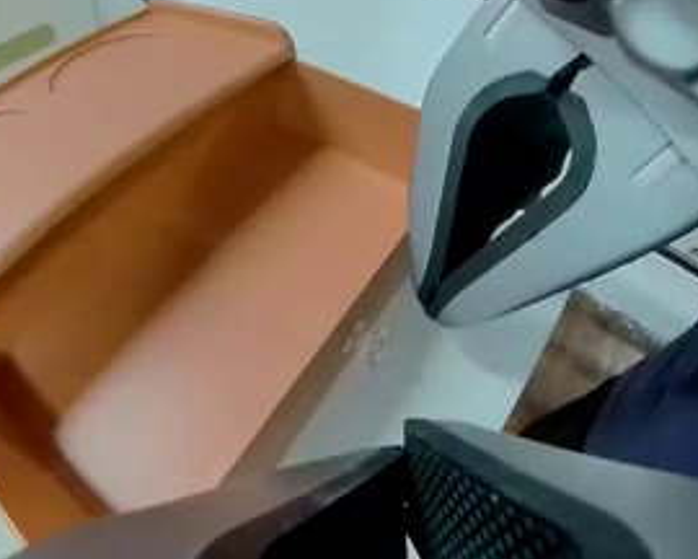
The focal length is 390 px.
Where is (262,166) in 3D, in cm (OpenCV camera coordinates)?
(-5.8, -7.4, 25.1)

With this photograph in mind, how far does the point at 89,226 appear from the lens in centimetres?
18.3

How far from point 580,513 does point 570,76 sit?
10.9 cm

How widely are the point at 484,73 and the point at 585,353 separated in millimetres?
1248

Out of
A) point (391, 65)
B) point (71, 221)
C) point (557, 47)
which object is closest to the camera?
point (557, 47)

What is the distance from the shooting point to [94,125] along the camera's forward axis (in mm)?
178

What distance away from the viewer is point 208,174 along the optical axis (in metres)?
0.235

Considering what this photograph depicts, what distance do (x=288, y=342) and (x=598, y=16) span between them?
0.175 metres

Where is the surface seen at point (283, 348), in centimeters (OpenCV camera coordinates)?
(-3.2, 3.3, 18.6)

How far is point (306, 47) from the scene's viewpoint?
1.241ft

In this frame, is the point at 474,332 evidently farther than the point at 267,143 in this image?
No

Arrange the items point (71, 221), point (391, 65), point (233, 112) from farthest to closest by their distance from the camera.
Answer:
point (391, 65), point (233, 112), point (71, 221)

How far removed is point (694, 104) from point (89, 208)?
0.782 feet

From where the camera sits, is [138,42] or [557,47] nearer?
[557,47]

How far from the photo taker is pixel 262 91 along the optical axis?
0.771 ft

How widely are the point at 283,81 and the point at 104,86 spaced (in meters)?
0.112

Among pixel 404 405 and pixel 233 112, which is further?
pixel 233 112

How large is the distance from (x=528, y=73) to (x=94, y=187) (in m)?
0.183

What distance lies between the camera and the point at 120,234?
20.1 centimetres

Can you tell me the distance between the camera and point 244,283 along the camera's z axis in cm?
20.5

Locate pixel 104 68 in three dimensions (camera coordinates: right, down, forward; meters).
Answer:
(-0.159, -0.130, 0.210)

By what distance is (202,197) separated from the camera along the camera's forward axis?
235mm

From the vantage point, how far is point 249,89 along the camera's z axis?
22.0 centimetres
